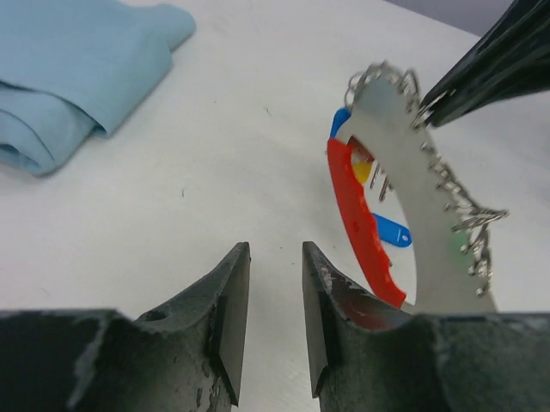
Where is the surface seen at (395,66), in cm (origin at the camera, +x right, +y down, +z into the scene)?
(15.3, -18.5, 44.2)

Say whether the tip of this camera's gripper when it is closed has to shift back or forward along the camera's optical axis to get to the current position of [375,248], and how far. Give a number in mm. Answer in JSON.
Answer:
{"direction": "forward", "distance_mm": 54}

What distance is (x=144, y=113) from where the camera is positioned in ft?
1.111

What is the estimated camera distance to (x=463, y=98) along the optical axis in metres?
0.138

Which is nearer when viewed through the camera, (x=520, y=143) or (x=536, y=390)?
(x=536, y=390)

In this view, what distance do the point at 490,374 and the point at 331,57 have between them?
1.511 ft

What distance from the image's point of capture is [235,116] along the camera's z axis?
0.352 meters

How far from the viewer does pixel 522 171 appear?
35.3cm

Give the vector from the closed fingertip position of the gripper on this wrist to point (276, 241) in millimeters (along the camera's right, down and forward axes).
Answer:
(-1, 10, 122)

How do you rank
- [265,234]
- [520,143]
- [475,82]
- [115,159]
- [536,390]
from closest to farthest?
[536,390]
[475,82]
[265,234]
[115,159]
[520,143]

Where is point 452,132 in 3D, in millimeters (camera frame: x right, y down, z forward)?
(194, -82, 375)

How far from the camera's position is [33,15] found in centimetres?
32.4

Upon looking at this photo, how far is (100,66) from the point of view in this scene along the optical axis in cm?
30.7

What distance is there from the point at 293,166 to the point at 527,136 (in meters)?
0.288

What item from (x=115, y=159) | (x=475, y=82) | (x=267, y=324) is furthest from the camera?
(x=115, y=159)

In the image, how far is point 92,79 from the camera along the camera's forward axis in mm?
298

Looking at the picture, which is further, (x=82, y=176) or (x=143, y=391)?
(x=82, y=176)

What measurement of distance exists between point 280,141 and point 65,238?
20.5 centimetres

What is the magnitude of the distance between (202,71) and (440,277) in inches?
13.38

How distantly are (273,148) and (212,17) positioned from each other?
0.260 metres

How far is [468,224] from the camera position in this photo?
0.152 meters

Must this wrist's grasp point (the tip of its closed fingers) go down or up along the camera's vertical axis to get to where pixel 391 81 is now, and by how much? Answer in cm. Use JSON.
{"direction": "up", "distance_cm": 8.0}

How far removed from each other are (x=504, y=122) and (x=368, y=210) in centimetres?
30.5

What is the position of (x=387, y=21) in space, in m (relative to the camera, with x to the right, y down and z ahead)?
(0.167, -0.288, 0.519)

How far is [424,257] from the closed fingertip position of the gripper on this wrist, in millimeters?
80

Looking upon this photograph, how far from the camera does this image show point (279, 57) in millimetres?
424

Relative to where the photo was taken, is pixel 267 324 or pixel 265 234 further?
pixel 265 234
